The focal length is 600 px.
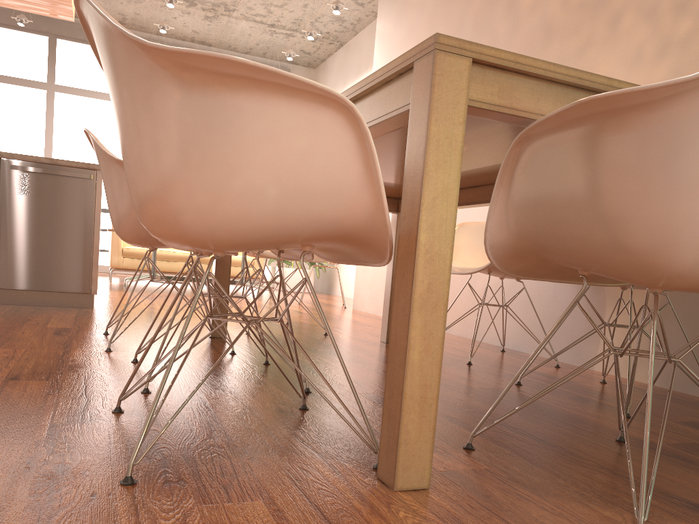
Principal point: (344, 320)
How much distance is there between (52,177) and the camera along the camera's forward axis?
363 centimetres

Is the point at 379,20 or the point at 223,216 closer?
the point at 223,216

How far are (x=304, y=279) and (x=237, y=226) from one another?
21 cm

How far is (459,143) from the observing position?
1.07 meters

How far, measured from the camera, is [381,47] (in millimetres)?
5374

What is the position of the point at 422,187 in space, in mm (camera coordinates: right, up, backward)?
(135, 233, -1051)

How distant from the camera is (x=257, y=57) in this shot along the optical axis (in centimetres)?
901

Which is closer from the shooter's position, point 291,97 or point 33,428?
point 291,97

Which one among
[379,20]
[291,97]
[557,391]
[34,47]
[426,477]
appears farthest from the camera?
[34,47]

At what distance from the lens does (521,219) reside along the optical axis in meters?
1.26

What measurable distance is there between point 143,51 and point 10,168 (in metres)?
3.05

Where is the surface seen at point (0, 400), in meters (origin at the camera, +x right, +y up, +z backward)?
(-0.85, -0.20, -1.49)

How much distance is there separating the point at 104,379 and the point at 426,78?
1.31 meters

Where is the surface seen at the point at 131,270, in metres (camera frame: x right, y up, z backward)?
(-2.47, 0.58, -6.96)

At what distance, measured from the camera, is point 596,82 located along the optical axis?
1164 millimetres

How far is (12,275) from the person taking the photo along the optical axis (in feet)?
11.8

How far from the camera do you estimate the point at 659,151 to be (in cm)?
99

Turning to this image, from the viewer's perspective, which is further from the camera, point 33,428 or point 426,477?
point 33,428

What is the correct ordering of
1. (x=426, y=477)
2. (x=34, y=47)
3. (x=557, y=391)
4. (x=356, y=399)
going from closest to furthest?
(x=426, y=477), (x=356, y=399), (x=557, y=391), (x=34, y=47)

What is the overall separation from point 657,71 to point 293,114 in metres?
2.31

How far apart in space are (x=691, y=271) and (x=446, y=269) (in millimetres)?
417

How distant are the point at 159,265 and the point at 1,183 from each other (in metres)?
3.51

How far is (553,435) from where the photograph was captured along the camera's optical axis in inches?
63.2
